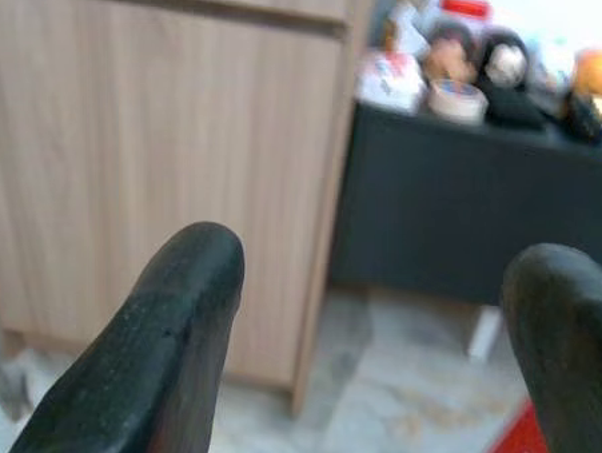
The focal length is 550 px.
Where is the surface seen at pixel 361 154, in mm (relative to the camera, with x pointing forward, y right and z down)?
(883, 99, -117)

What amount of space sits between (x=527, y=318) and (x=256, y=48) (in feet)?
2.027

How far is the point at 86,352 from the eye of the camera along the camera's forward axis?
0.219ft

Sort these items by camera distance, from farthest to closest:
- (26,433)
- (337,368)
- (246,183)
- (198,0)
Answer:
1. (337,368)
2. (246,183)
3. (198,0)
4. (26,433)

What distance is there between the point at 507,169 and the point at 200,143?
0.480m

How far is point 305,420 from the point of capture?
1003 mm

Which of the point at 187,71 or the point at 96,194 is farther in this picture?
the point at 96,194

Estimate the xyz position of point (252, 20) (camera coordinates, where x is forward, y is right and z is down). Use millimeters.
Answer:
(647, -55, -240)

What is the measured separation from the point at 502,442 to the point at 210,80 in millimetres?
563

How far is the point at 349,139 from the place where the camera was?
34.31 inches

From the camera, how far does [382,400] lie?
106.2 centimetres

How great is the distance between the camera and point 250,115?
27.80 inches

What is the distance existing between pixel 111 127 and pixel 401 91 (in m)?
0.423

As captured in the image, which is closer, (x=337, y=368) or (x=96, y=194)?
(x=96, y=194)

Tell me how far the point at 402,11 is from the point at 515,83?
341mm

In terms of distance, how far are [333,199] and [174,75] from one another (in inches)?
10.27

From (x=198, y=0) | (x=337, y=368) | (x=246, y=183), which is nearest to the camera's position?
(x=198, y=0)

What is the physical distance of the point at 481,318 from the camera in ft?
3.702

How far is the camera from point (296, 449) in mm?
947

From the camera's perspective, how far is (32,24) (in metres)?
0.692

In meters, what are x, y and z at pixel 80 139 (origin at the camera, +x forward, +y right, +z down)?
(0.766, -0.298, -0.118)

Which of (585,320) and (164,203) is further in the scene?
(164,203)

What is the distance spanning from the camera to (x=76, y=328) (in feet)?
3.147
